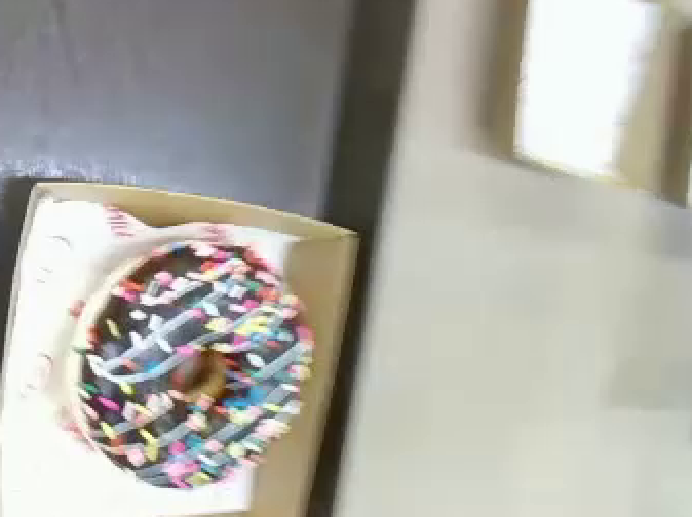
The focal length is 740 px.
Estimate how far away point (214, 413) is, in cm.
27.2
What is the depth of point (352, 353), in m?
0.33
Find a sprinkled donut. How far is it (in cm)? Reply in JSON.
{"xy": [198, 345], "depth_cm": 26.2}
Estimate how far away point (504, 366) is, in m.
0.43
